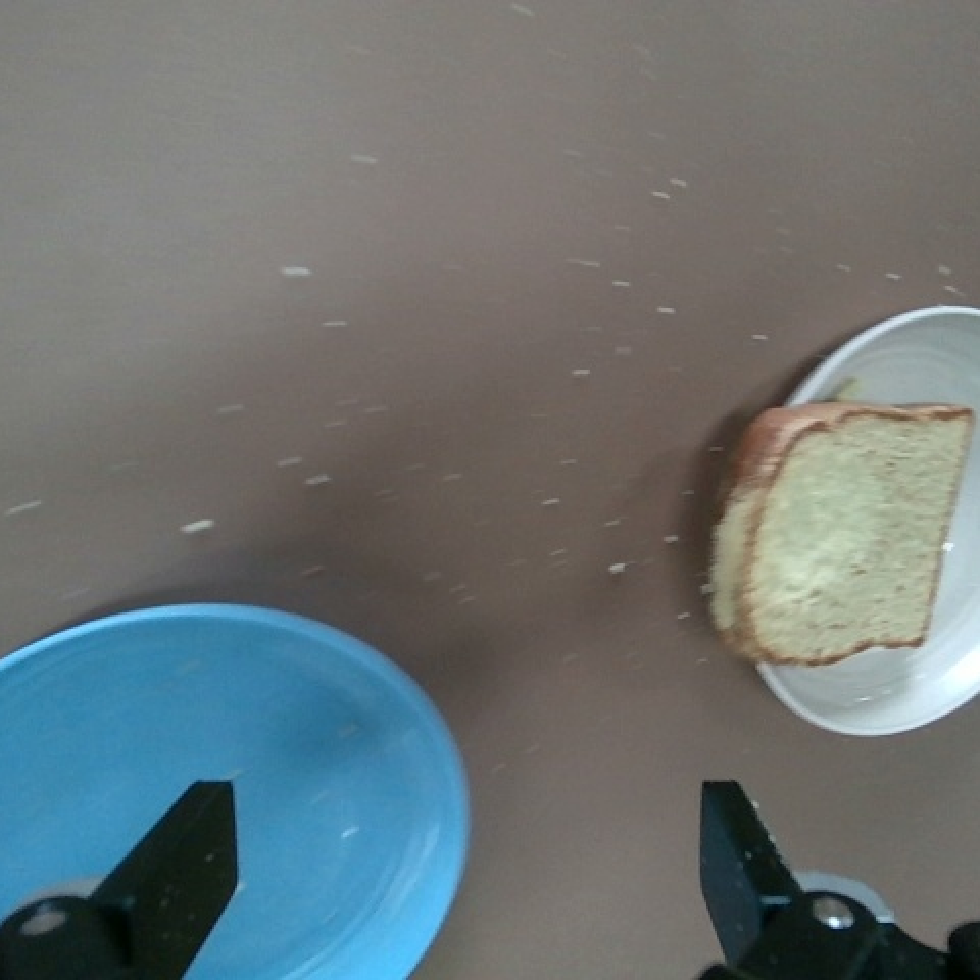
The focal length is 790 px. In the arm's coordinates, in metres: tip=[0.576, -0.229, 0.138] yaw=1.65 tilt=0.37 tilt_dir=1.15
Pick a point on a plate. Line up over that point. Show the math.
Plate: pixel (13, 795)
Spot straight below the gripper: (368, 573)
Offset right in the image ≈ -0.124 m
Offset up in the image ≈ -0.057 m
Image right, in the arm's axes = (cos(yaw), sin(yaw)) = (cos(1.65), sin(1.65)) = (-0.079, 0.997)
Image up, in the arm's axes = (-sin(yaw), cos(yaw)) = (-0.997, -0.079)
Move = offset right · image right + offset up · image up = -0.124 · (-0.079, 0.997) + (-0.057) · (-0.997, -0.079) = (0.067, -0.119) m
New position = tip + move = (0.576, -0.229) + (0.067, -0.119) = (0.643, -0.348) m
Distance to move = √(0.067² + (-0.119)²) = 0.137 m
Lined up already (within 0.02 m)? 0.137 ≥ 0.02, so no
